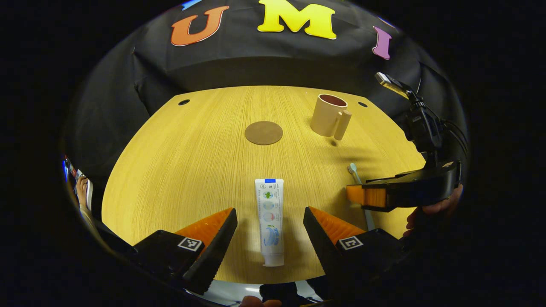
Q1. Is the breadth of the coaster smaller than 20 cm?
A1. Yep

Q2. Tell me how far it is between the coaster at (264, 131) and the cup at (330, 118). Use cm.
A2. About 16.8 cm

